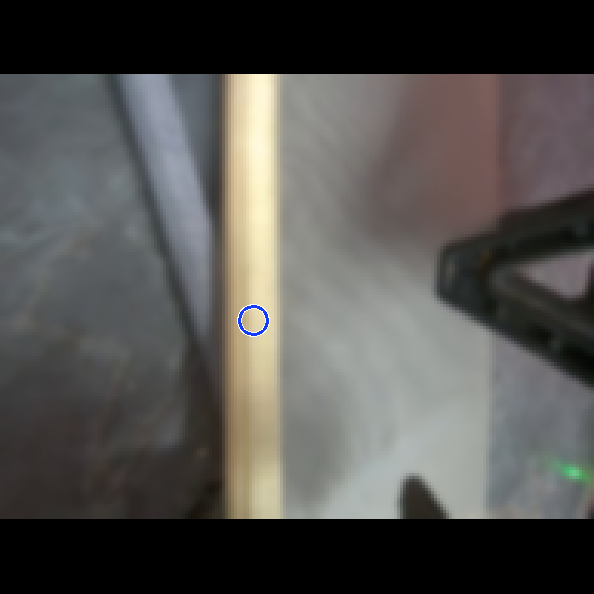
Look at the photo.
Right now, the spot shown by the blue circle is 5.0 centimetres from the gripper tips.
